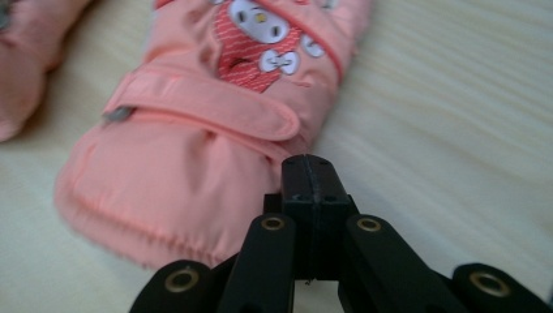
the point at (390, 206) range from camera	13.1 centimeters
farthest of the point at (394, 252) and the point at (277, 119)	The point at (277, 119)
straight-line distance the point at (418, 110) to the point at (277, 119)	8.2 centimeters
